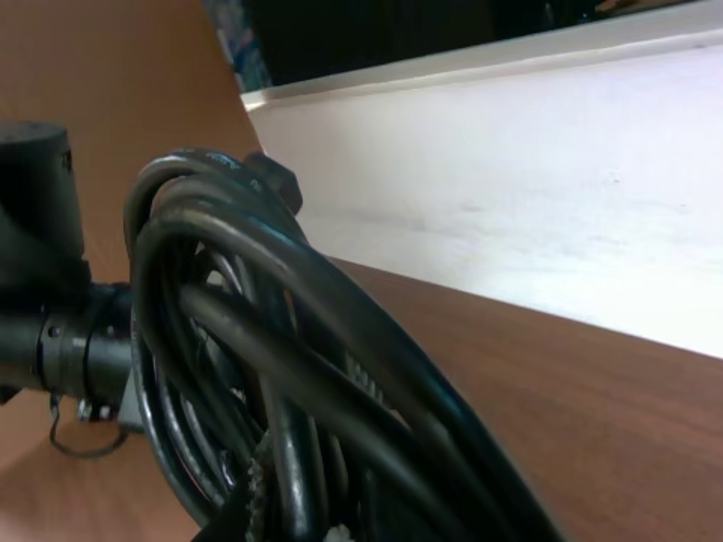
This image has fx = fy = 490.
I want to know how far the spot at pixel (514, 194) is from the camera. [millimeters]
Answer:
About 685 millimeters from the camera.
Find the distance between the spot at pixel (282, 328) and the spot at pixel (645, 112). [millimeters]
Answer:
Close to 556 millimeters.
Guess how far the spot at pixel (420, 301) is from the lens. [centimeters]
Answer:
The depth is 88.7 centimeters.
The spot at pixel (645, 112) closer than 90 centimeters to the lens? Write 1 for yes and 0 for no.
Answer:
1
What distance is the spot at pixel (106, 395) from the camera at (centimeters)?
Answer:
20.3 centimeters, roughly.
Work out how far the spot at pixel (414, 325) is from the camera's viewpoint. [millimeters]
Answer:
834 millimeters from the camera.
